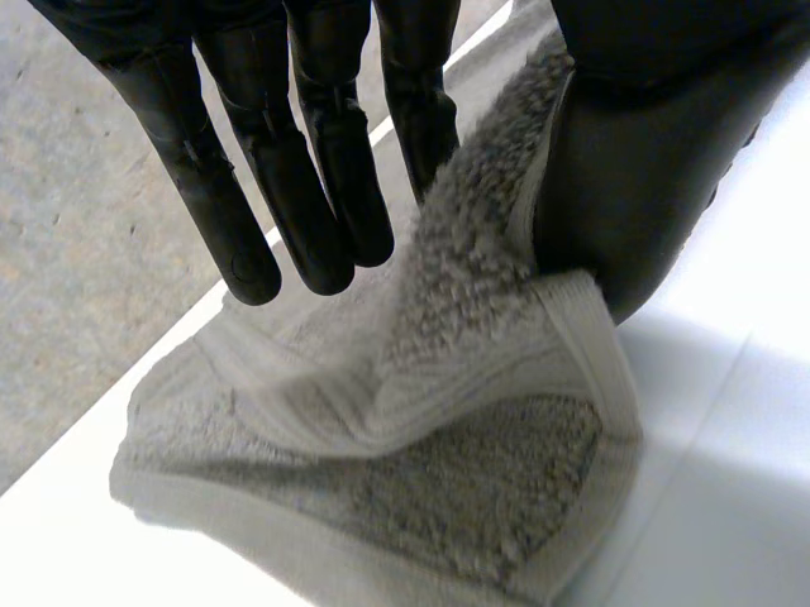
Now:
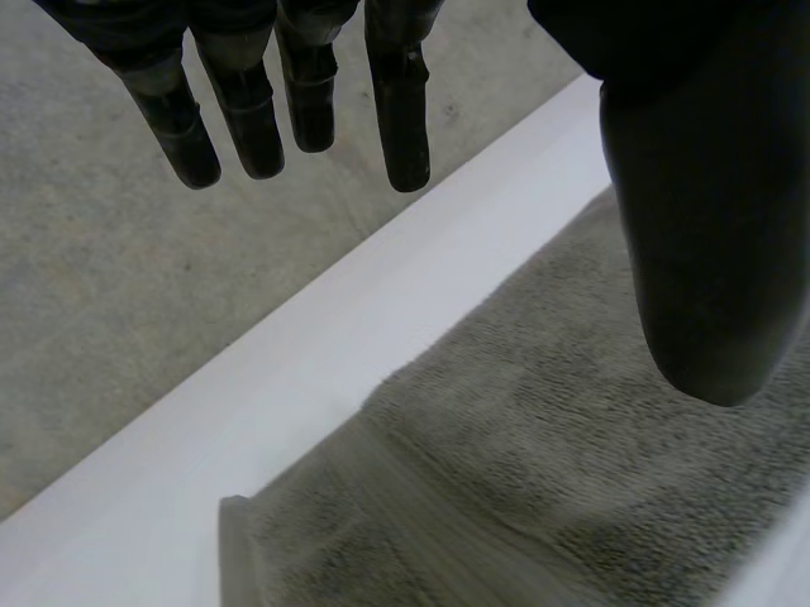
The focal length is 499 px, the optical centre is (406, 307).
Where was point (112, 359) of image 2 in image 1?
[67, 336]
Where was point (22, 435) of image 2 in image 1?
out of view
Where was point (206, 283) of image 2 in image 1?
[156, 244]
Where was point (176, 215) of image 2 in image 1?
[109, 174]
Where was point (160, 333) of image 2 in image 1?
[114, 302]
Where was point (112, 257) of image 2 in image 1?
[46, 227]
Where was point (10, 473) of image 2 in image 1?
out of view
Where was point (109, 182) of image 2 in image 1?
[27, 146]
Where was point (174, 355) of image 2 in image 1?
[134, 325]
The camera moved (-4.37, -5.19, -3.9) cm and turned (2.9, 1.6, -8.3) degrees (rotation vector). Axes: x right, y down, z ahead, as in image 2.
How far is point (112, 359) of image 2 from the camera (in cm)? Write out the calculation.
Match in image 1: (67, 336)
Lens distortion: small
With the camera's turn undone = (67, 336) rotated by (-2.9, -1.6, 8.3) degrees = (43, 311)
Disparity in x = 43 − 112 = -69 px
Pixels from centre = 43 − 406 = -363 px
Depth = (focal length × move right − pixels from centre × move ahead) / disparity = (499 × (-4.37) − (-363) × (-3.9)) / (-69) = (-2180.63 − 1415.7) / (-69) = -3596.33 / (-69) = 52.1 cm
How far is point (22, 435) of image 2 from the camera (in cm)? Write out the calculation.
Match in image 1: out of view, so can't triangulate
Estimated depth ≈ 48.8 cm
